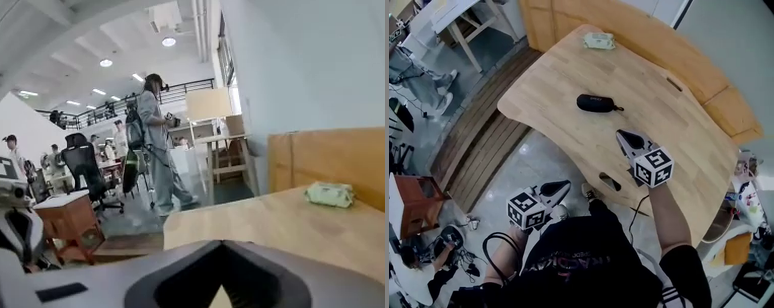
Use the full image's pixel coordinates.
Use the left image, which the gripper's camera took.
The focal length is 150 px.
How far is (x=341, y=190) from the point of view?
0.347m

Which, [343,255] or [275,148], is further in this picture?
[275,148]

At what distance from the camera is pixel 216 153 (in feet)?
7.586

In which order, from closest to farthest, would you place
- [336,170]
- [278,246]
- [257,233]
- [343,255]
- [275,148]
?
[343,255]
[278,246]
[257,233]
[336,170]
[275,148]

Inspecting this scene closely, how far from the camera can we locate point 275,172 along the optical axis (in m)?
1.083

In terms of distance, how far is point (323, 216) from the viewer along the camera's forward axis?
34.1cm

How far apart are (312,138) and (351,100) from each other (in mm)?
270

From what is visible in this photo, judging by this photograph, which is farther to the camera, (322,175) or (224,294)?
(322,175)

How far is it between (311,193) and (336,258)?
28.5 cm

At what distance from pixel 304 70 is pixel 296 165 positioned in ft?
1.878

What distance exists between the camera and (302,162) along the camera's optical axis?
73.0 cm

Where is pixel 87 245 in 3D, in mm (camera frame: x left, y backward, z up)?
(1181, -1388, -952)

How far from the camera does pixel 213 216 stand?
55.7cm

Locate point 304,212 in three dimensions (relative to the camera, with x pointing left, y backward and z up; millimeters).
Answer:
(-368, -401, -194)

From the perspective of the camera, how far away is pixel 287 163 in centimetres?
90.8

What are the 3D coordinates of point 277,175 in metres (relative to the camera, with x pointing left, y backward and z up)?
(-0.655, -1.064, -0.158)

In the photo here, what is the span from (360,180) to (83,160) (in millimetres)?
2321

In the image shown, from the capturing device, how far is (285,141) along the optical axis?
92.1 centimetres

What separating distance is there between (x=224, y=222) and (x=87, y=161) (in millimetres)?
1826

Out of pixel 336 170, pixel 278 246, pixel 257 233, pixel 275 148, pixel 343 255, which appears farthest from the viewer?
pixel 275 148

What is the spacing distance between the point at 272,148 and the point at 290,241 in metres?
0.954

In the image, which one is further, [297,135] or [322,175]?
[297,135]

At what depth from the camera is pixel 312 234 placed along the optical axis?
0.292 meters
